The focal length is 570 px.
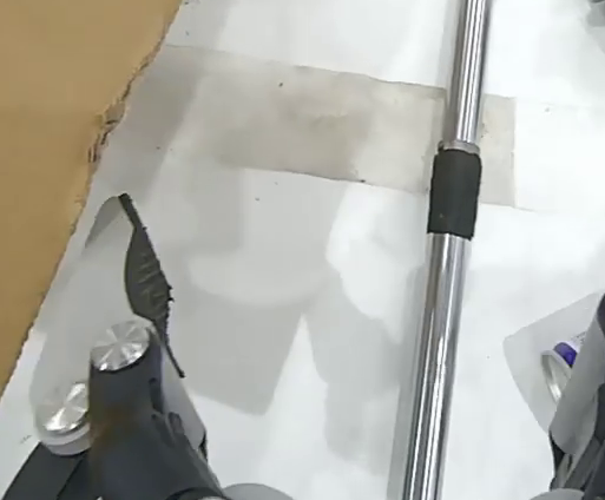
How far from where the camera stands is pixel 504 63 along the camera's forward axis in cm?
22.8

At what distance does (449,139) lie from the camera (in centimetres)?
22.2

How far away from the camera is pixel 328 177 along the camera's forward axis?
0.768ft

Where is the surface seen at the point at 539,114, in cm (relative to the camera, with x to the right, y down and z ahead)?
(9.5, -5.4, 22.3)

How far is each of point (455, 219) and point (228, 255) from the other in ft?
0.292

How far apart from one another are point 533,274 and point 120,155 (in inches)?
6.79

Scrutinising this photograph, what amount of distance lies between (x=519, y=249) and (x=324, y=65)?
0.370 feet

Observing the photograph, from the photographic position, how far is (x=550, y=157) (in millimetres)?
220

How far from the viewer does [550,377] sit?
0.685 feet

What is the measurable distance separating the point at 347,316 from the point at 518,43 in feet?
0.448

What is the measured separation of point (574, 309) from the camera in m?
0.213

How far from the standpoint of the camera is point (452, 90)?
226mm

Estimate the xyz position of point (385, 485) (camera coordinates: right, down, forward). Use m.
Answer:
(0.028, 0.085, 0.217)

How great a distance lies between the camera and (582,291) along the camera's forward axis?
0.698 feet

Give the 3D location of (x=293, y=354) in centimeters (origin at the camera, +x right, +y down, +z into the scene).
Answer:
(-0.5, 4.0, 22.8)

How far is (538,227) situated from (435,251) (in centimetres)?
4.4

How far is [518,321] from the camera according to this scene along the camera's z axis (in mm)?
216

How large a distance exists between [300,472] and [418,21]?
0.605 feet
